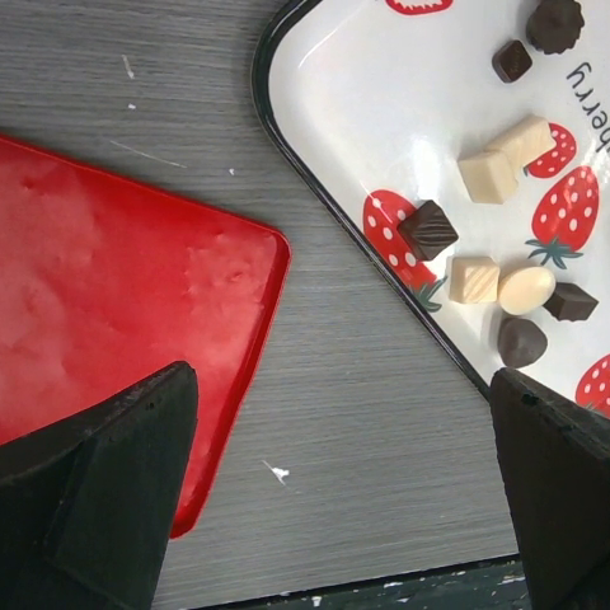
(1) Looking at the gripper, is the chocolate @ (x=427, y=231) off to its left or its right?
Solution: right
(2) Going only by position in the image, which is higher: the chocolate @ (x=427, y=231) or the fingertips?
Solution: the chocolate @ (x=427, y=231)
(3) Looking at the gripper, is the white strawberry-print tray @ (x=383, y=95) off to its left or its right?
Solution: right
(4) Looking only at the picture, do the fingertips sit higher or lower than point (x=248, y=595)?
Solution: higher
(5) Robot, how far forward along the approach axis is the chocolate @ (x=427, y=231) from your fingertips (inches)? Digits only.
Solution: 5.9
